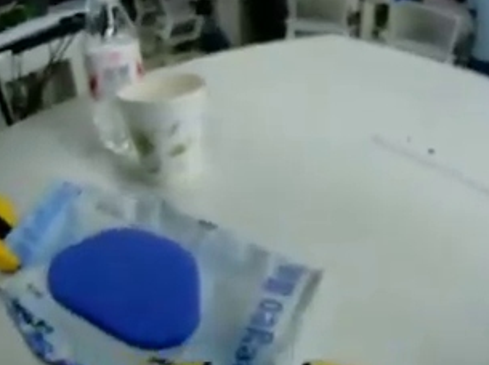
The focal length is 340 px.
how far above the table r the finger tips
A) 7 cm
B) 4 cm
B
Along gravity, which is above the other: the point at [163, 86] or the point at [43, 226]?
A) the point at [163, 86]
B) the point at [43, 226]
A
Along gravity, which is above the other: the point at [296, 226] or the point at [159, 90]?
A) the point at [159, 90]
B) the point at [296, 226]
A
